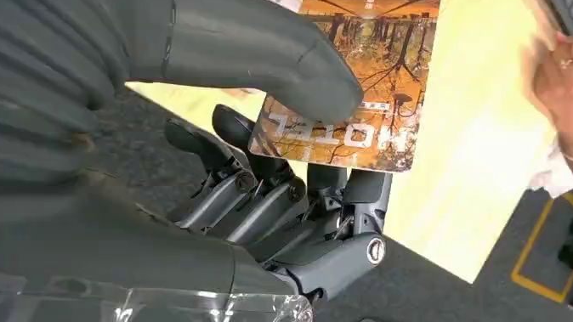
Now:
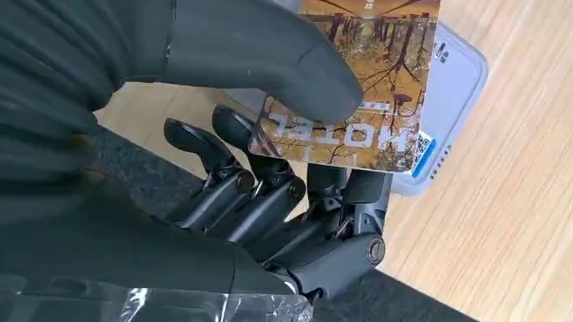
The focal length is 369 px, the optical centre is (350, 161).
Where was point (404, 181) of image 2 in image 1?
hidden
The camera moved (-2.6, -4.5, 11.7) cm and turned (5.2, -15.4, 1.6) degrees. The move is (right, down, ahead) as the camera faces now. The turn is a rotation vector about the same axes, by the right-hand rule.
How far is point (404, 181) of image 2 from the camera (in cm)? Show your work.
Same point in image 1: hidden, so can't triangulate
Depth: about 18.8 cm
